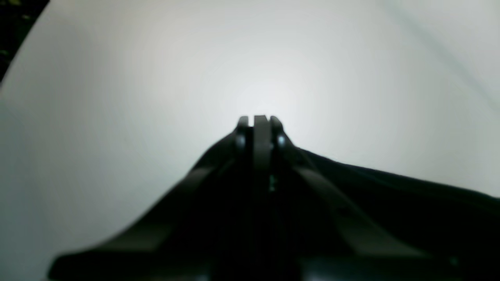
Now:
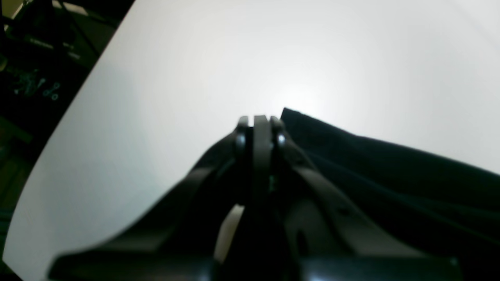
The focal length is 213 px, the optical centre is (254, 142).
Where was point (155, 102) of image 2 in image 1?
[56, 148]
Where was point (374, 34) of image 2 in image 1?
[321, 62]
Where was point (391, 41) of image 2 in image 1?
[340, 72]
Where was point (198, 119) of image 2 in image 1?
[111, 170]
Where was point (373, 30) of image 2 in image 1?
[320, 57]
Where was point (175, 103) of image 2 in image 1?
[82, 148]
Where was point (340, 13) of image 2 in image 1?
[285, 35]
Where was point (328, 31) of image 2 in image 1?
[271, 57]
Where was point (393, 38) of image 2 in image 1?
[341, 68]
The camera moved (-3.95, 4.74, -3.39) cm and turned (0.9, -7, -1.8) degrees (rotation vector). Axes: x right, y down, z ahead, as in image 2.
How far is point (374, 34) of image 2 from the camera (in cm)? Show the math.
Match in image 1: (321, 62)
Lens distortion: small
With the camera's turn undone = (321, 62) rotated by (-0.9, 7, 1.8) degrees = (353, 65)
Parallax in y = 65 - 34 = 31 px
Pixels from centre = 65 - 142 = -77 px
Depth = (focal length * move down - pixels from centre * move ahead) / parallax = (213 * 4.74 - (-77) * (-3.39)) / 31 = (1009.62 - 261.03) / 31 = 748.59 / 31 = 24.1 cm
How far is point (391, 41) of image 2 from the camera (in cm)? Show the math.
Match in image 1: (340, 72)
Lens distortion: small
With the camera's turn undone = (340, 72) rotated by (-0.9, 7, 1.8) degrees = (374, 75)
Parallax in y = 75 - 41 = 34 px
Pixels from centre = 75 - 142 = -67 px
Depth = (focal length * move down - pixels from centre * move ahead) / parallax = (213 * 4.74 - (-67) * (-3.39)) / 34 = (1009.62 - 227.13) / 34 = 782.49 / 34 = 23.0 cm
